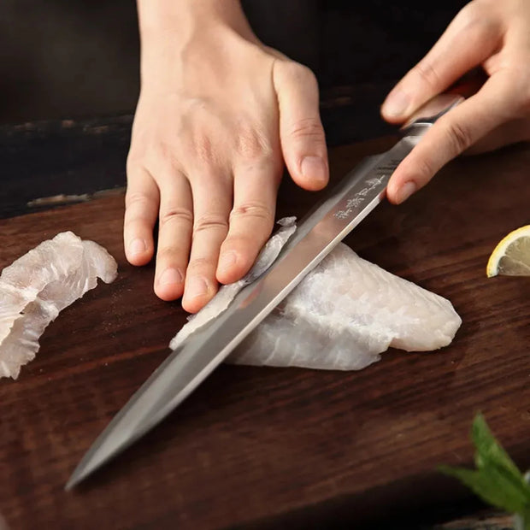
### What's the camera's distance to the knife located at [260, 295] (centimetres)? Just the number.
59.3

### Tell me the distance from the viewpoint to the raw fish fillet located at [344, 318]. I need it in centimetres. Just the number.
59.4

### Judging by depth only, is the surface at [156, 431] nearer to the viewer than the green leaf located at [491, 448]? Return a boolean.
False

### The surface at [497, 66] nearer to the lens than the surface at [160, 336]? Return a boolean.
False

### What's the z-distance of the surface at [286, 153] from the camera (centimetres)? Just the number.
67.7

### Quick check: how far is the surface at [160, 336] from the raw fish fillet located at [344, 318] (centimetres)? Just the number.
9.8

